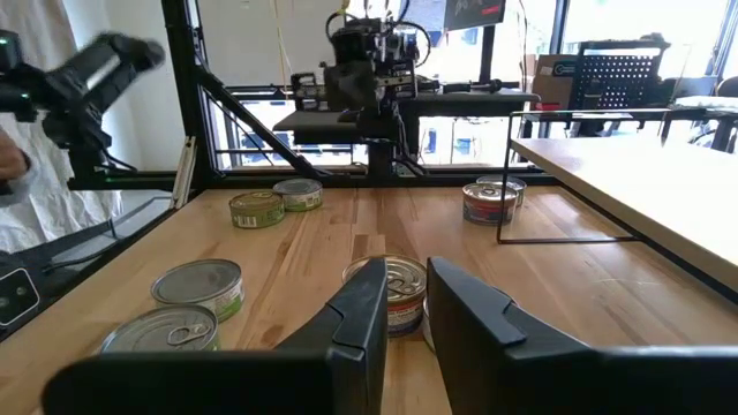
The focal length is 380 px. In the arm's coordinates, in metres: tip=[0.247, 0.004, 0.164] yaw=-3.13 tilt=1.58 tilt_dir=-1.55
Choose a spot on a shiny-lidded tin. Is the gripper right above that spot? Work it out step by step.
Shiny-lidded tin: pixel (203, 283)
Spot straight below the gripper: below the picture
Error right in the picture ≈ -0.189 m
Error up in the picture ≈ 0.234 m
Picture right, in the arm's axes = (cos(yaw), sin(yaw)) = (cos(-3.13), sin(-3.13)) = (-1.000, -0.012)
Picture up, in the arm's axes = (-sin(yaw), cos(yaw)) = (0.012, -1.000)
Move = error right × picture right + error up × picture up = -0.189 × (-1.000, -0.012) + 0.234 × (0.012, -1.000) = (0.192, -0.232) m
Target = tip + move = (0.247, 0.004) + (0.192, -0.232) = (0.439, -0.228) m
Length of the move = √(0.192² + (-0.232)²) = 0.301 m
Lined up (within 0.02 m)? 0.301 ≥ 0.02, so no
